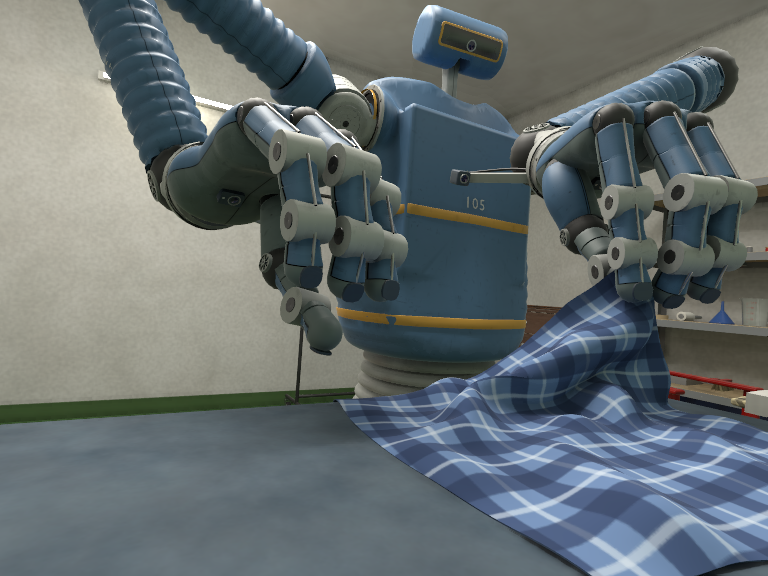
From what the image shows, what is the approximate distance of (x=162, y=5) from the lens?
2.832 meters

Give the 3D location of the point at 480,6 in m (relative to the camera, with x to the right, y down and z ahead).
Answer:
(0.598, -1.743, 2.694)

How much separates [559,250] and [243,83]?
9.154ft

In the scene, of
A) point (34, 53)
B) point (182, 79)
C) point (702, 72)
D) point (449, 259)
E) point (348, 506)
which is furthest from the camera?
point (34, 53)

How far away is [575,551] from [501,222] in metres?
0.908

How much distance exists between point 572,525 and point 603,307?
9.24 inches

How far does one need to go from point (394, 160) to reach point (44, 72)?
2769 mm

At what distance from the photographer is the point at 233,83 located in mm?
3061

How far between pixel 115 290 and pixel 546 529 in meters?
3.127

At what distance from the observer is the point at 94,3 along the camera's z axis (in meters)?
0.495

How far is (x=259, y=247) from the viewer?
3175 millimetres

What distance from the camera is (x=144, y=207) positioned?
2.806 metres

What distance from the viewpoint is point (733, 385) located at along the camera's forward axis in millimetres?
1615

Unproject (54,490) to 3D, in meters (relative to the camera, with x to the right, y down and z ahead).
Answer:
(-0.111, 0.068, 0.146)

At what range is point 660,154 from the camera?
33.4 centimetres

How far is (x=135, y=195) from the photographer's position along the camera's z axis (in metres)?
2.780

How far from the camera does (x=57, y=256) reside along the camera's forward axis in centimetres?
258.8

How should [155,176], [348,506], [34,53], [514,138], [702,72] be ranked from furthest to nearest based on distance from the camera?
1. [34,53]
2. [514,138]
3. [702,72]
4. [155,176]
5. [348,506]

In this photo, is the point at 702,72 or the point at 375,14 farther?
the point at 375,14

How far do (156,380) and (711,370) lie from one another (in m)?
3.503

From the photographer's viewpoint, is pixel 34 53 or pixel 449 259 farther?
pixel 34 53

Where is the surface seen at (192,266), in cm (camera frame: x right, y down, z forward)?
(-130.1, -14.6, 295.5)

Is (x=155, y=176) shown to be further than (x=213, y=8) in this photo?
No
